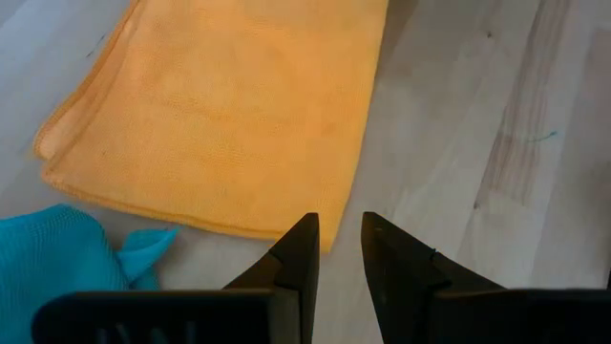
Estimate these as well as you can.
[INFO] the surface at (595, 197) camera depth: 21.5cm
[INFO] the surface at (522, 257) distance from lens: 20.0cm
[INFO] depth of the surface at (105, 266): 16.8cm
